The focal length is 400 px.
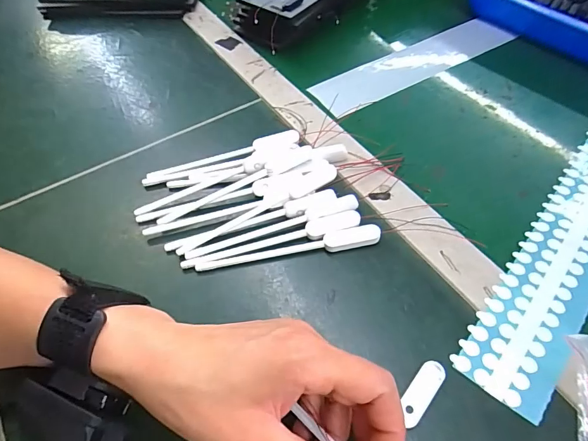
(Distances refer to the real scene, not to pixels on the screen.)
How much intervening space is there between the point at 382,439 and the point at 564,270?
20.5 centimetres

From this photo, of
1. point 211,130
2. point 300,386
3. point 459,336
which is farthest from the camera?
point 211,130

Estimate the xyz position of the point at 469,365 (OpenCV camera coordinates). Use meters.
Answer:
(0.115, 0.095, 0.262)

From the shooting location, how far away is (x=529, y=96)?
434mm

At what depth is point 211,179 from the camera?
0.357 metres

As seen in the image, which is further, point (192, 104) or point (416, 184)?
point (192, 104)

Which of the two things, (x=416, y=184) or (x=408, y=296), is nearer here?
(x=408, y=296)

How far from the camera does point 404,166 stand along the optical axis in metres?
0.367

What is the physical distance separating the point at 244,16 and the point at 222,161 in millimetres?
234

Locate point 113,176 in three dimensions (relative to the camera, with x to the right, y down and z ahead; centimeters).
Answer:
(-16.7, -4.1, 37.0)

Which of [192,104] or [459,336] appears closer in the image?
[459,336]

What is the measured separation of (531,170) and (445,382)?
0.224 meters

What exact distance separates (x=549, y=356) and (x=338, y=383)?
16.6cm

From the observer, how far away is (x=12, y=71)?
476 mm

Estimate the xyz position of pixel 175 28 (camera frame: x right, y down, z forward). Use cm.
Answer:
(-15.6, -25.3, 52.5)

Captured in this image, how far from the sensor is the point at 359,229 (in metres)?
0.319

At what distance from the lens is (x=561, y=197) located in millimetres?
346

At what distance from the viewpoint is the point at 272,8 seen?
1.474 feet

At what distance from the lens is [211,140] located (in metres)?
0.393

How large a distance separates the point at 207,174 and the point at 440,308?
8.82 inches

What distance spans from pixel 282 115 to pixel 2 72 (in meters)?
0.346

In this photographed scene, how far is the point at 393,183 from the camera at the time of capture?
13.97 inches

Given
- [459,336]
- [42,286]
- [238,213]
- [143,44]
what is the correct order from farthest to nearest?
[143,44], [238,213], [459,336], [42,286]
